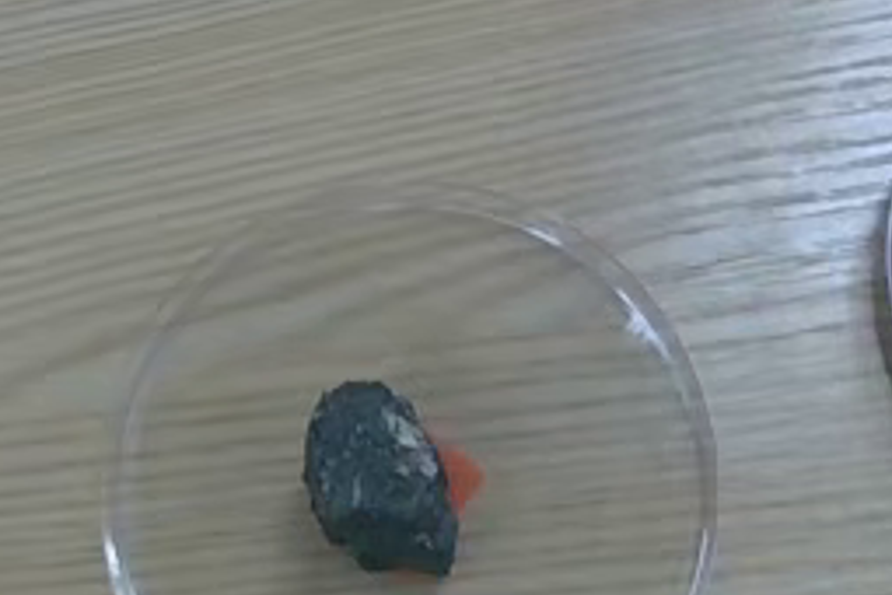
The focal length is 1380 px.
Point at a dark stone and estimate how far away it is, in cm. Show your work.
Location: (376, 474)
Edge pixels: (381, 386), (381, 568)
Size in pixels = 568 − 386 = 182 px
Real size ≈ 2.6 cm
Distance from the camera = focal length × real size / size in pixels = 1380 × 2.6 / 182 = 19.7 cm
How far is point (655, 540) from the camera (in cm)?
19.8
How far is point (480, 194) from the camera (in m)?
0.22
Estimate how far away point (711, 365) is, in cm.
20.6
